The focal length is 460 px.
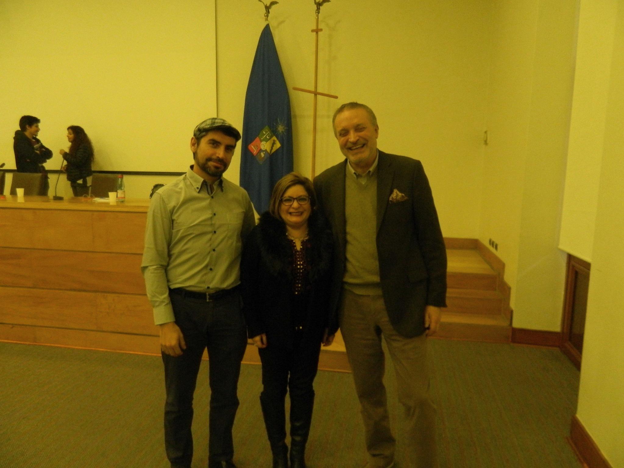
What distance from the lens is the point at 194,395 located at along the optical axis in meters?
2.60

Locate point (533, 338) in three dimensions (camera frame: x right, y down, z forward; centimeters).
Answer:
(164, 77, 338)

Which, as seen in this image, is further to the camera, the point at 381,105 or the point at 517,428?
the point at 381,105

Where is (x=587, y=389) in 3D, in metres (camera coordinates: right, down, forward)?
(1.22, 0.68, 2.02)

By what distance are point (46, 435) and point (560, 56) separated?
12.4ft

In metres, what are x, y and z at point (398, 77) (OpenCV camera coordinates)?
(0.94, -1.69, 4.94)

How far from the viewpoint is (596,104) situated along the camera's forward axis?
282cm

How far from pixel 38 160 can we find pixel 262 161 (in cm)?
284

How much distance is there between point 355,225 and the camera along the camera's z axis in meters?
1.73

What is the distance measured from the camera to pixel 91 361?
3.03 metres

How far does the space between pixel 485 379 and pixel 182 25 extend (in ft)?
16.3

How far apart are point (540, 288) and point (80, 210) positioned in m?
3.26

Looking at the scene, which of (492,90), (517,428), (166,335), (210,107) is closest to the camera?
(166,335)

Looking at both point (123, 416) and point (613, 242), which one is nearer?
point (613, 242)

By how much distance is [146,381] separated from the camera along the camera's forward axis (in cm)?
276

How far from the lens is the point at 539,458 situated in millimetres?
2049

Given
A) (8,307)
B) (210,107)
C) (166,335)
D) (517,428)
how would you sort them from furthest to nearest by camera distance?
(210,107), (8,307), (517,428), (166,335)

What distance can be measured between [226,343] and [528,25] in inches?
123

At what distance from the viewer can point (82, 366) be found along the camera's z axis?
297cm

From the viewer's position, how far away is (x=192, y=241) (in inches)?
67.2

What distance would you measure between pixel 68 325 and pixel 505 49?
4.21 m

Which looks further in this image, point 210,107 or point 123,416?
point 210,107

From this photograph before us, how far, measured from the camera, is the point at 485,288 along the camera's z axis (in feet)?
12.7
